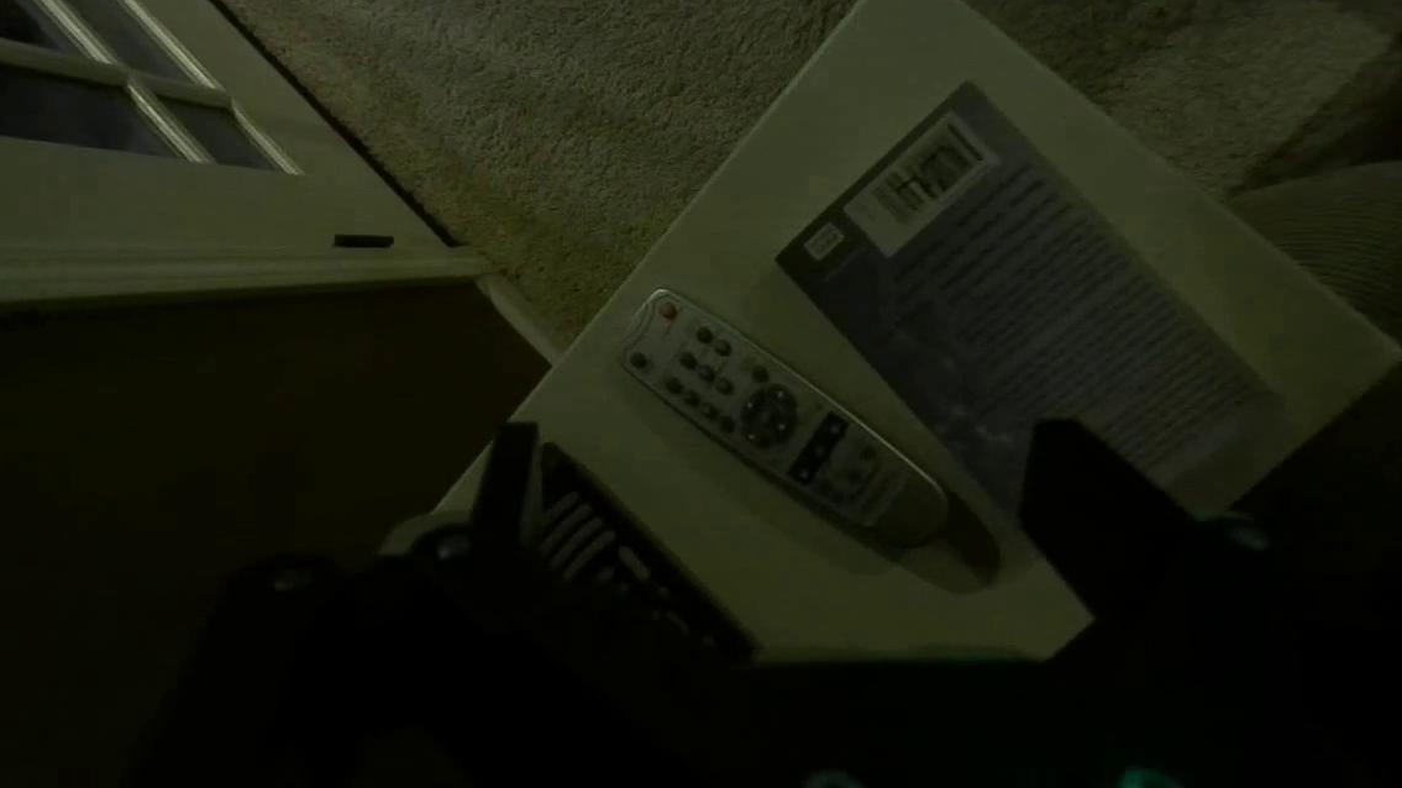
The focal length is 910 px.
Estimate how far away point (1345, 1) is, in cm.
95.3
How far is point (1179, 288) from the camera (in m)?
0.364
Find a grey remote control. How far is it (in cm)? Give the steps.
Location: (718, 378)
Opposite edges: (634, 317), (933, 536)
Span in the image = sqrt((933 - 634)**2 + (536 - 317)**2) = 371 px
True span ~ 16.1 cm
Depth = focal length * true span / span in the image = 910 * 16.1 / 371 = 39.5 cm
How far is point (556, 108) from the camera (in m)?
1.230
